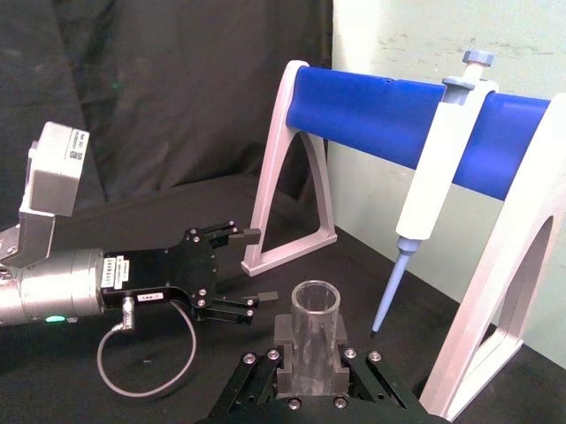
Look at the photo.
Tell me how much more distant point [179, 119] is than point [62, 117]. Use inches. Leave out the unit.

4.1

Give the depth of point [131, 156] relative to the camera. Use inches. Leave out the unit.

26.9

Distance, point [179, 119] to point [456, 70] in inches? Leave out the unit.

21.5

Measure point [131, 156] to point [62, 117], straight line. Use inches. Leave out the unit.

5.2

